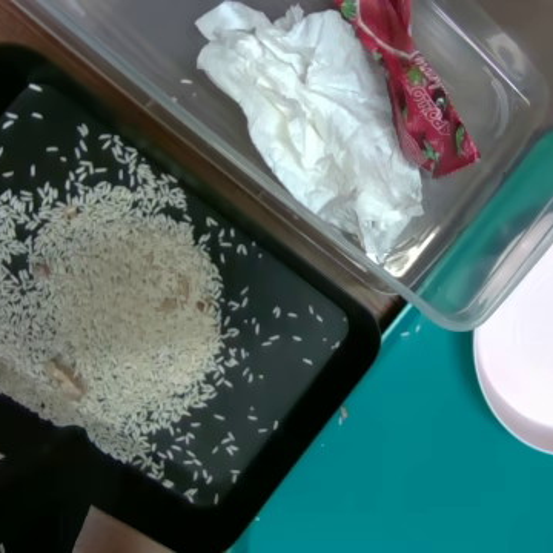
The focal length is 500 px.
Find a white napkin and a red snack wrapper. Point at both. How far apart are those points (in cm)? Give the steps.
White napkin: pixel (294, 68), depth: about 28.6 cm
Red snack wrapper: pixel (441, 151), depth: about 28.8 cm
Offset across the image: about 9.7 cm
Depth offset = 28.8 - 28.6 = 0.2 cm
Straight-line distance = sqrt(offset across the image^2 + depth offset^2) = sqrt(9.7^2 + 0.2^2) = 9.7 cm
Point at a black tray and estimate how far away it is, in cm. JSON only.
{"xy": [201, 527], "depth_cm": 33.0}
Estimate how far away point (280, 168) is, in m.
0.299
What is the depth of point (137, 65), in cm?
29.8
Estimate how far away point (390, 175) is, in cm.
31.0
